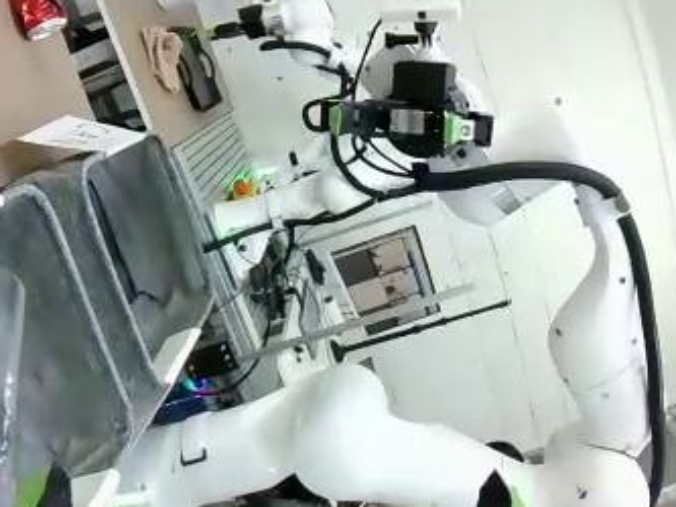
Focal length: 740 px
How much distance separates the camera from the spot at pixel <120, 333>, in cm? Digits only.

60.8

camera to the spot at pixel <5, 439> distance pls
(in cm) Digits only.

51.9

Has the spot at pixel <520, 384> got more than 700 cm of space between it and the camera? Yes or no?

no

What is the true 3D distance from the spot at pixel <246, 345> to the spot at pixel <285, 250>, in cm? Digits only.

45.4

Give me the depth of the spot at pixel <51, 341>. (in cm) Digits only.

54.3

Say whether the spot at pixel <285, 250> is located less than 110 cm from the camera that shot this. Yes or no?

no

